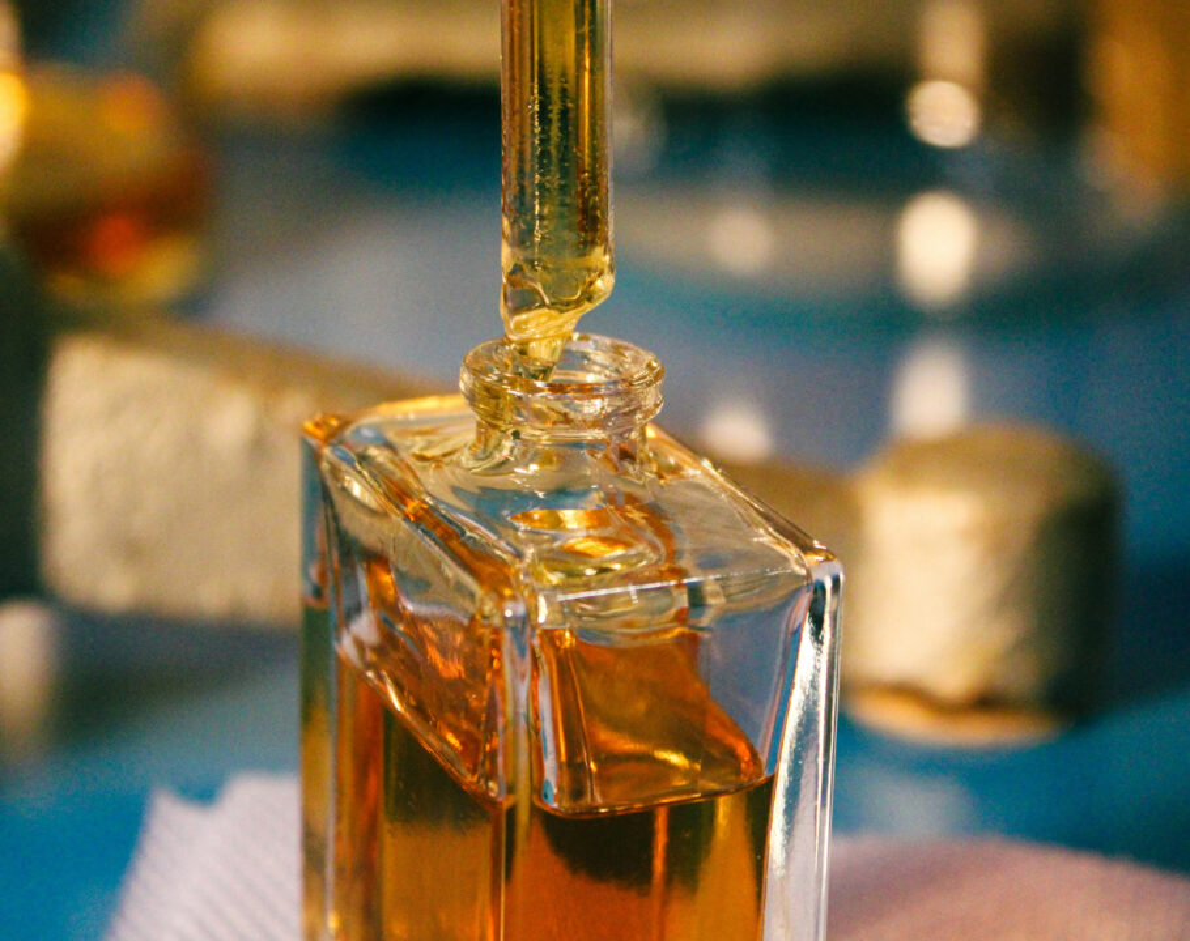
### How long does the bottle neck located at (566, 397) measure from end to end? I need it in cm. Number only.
1.5

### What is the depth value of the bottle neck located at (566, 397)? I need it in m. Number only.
0.209

